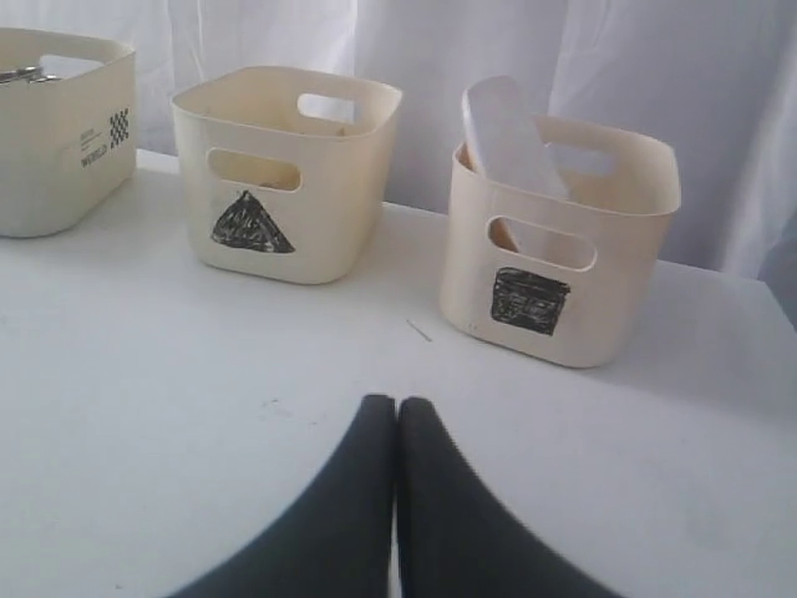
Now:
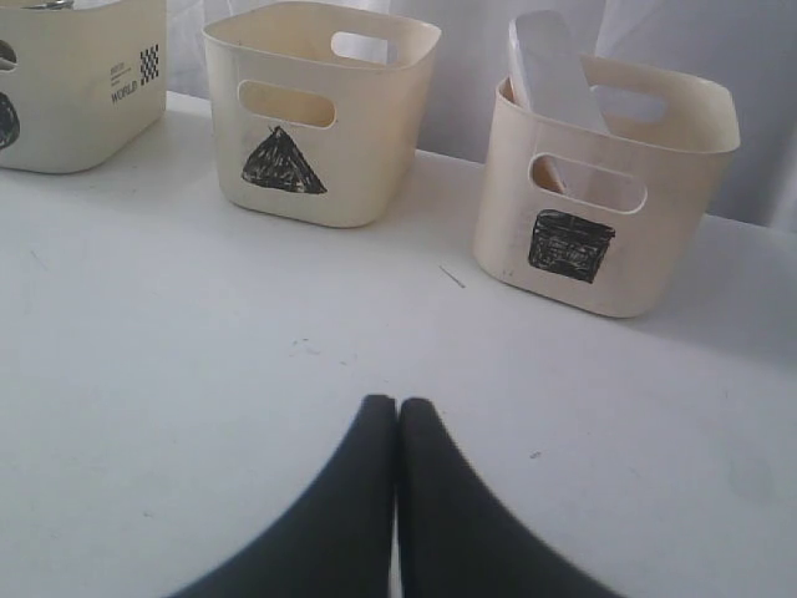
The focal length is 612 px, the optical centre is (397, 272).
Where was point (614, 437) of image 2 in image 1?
[575, 490]
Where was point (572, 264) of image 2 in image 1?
[532, 318]
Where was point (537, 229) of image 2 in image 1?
[497, 285]
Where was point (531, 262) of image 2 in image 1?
[493, 316]
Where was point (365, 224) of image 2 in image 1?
[333, 280]
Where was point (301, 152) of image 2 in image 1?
[269, 214]
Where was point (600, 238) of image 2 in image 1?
[557, 293]
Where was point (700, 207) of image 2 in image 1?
[647, 264]
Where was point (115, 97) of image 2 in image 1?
[85, 162]
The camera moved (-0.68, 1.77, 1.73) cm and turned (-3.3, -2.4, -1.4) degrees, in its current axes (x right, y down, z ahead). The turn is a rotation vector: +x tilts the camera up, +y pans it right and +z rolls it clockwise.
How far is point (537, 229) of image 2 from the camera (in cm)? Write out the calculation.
Match in image 1: (497, 285)
Lens distortion: small
Corrected for the turn = (497, 285) rotated by (3.3, 2.4, 1.4) degrees = (524, 252)
Shift in y = 252 - 229 = 23 px
Pixels from centre = 252 - 272 = -20 px
Depth = (focal length * move down - pixels from centre * move ahead) / shift = (612 * 1.77 - (-20) * 1.73) / 23 = (1083.24 - (-34.6)) / 23 = 1117.84 / 23 = 48.6 cm
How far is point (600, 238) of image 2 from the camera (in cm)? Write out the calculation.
Match in image 1: (557, 293)
Lens distortion: small
Corrected for the turn = (557, 293) rotated by (3.3, 2.4, 1.4) degrees = (584, 262)
Shift in y = 262 - 238 = 24 px
Pixels from centre = 262 - 272 = -10 px
Depth = (focal length * move down - pixels from centre * move ahead) / shift = (612 * 1.77 - (-10) * 1.73) / 24 = (1083.24 - (-17.3)) / 24 = 1100.54 / 24 = 45.9 cm
